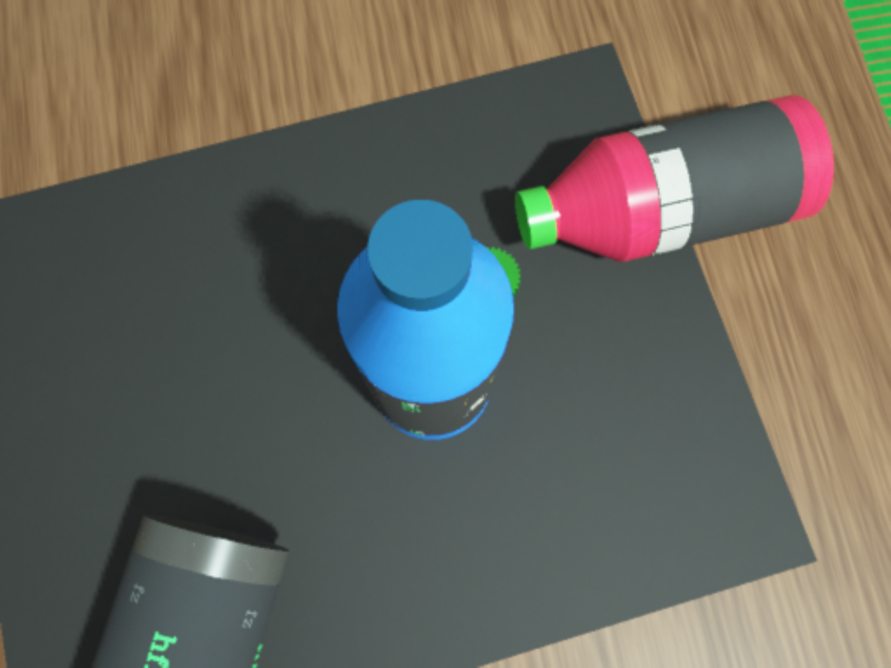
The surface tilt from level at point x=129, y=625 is 28 degrees.
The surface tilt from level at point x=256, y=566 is 52 degrees.
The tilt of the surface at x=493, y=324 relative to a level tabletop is 64 degrees.
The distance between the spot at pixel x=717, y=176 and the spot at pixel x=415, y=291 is 21.5 centimeters.
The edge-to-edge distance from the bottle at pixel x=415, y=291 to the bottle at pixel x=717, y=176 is 4.9 centimeters.
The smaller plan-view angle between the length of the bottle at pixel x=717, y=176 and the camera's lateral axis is 14 degrees.
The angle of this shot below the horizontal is 75 degrees.
